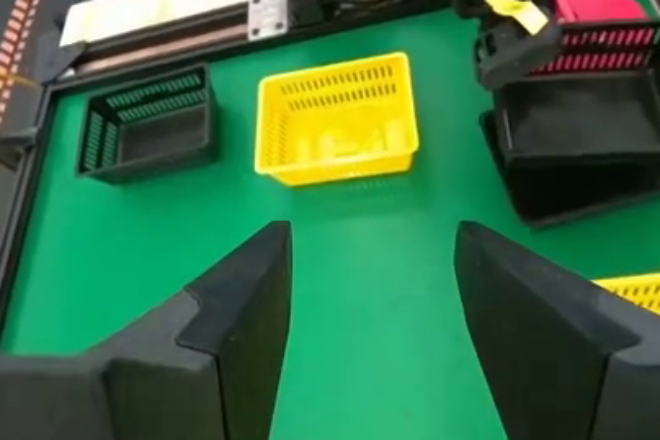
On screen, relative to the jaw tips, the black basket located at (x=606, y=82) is higher.
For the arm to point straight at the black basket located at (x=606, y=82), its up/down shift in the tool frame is 3.8 centimetres down.
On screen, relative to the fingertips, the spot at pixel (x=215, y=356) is lower.
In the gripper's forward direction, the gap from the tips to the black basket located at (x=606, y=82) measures 36.1 centimetres.
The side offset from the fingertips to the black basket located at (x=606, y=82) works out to 23.6 centimetres right.
